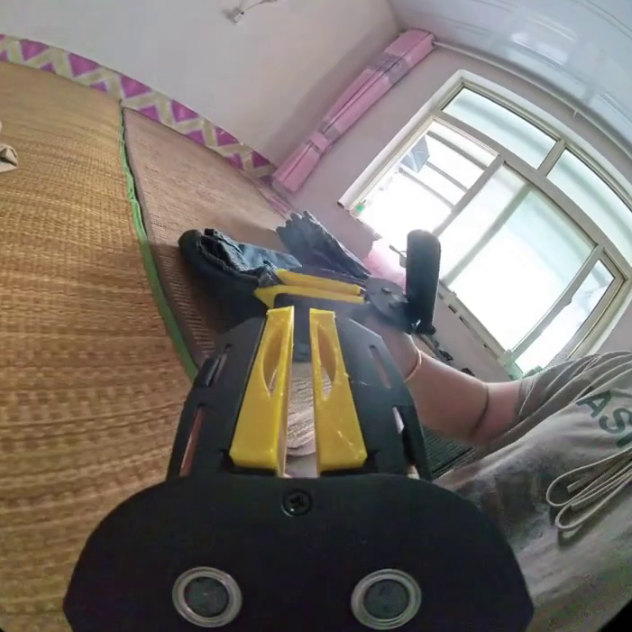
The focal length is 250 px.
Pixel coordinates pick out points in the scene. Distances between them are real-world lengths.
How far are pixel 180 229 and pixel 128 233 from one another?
165 millimetres

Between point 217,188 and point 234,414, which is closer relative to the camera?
point 234,414

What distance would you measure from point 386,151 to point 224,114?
1532mm

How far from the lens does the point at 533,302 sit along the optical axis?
5.304ft

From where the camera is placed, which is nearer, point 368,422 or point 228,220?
point 368,422

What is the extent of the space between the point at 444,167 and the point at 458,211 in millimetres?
511

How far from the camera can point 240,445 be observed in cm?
6.5

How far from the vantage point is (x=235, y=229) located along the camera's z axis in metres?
0.782

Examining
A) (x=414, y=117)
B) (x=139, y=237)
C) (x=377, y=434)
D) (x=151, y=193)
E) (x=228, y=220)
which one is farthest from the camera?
(x=414, y=117)

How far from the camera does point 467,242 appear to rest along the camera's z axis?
1898mm

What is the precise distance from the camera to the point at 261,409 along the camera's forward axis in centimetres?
7.5

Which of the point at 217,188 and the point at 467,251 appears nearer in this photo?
the point at 217,188

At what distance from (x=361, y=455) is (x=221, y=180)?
148.0cm

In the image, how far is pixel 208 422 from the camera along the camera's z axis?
0.229 feet

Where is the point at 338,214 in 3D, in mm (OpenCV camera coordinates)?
(214, -934, 2229)

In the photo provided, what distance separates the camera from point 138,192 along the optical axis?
0.471m

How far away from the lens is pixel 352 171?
2.166m

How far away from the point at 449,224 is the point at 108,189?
7.537 feet

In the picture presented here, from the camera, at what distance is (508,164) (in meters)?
1.606

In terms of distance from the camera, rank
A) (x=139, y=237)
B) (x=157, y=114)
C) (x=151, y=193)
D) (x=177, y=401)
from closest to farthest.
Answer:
(x=177, y=401) < (x=139, y=237) < (x=151, y=193) < (x=157, y=114)

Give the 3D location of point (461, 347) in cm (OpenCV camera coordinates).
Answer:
(112.7, 24.9, 179.3)

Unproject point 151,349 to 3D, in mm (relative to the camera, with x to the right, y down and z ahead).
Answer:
(-190, 40, 256)

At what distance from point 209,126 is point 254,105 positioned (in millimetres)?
471
